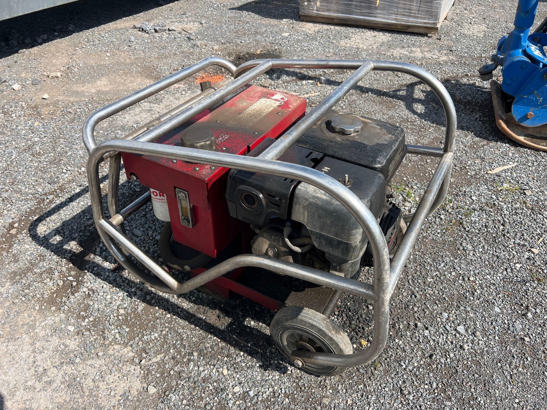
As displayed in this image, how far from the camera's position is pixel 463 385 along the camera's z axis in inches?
79.9

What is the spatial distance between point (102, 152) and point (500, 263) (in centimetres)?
241

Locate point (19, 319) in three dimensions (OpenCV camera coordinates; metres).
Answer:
(-1.41, 0.64, 2.29)

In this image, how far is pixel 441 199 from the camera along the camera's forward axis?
2.41 meters

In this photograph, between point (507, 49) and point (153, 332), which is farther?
point (507, 49)

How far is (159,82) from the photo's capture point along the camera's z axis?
6.86 feet

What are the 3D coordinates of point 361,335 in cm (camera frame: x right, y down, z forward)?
(48, 71, 225)

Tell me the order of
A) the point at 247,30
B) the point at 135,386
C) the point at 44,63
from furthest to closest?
the point at 247,30 > the point at 44,63 > the point at 135,386

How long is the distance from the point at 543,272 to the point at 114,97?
408 cm

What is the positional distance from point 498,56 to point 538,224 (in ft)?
6.18

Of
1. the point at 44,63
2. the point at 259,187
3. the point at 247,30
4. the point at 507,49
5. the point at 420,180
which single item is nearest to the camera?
the point at 259,187

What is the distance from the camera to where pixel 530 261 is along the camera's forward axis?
8.69 ft

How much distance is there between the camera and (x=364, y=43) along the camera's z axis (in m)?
5.47

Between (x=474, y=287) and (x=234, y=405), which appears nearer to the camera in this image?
(x=234, y=405)

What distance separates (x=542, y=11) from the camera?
691 centimetres

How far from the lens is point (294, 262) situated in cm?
182

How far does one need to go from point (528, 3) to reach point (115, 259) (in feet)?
13.5

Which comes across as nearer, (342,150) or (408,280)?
(342,150)

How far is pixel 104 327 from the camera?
2262 mm

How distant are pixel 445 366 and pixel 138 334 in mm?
1615

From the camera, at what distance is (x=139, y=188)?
3.17 meters

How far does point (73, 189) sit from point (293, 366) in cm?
214

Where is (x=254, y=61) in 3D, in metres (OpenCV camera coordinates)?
(-0.11, -0.83, 2.39)
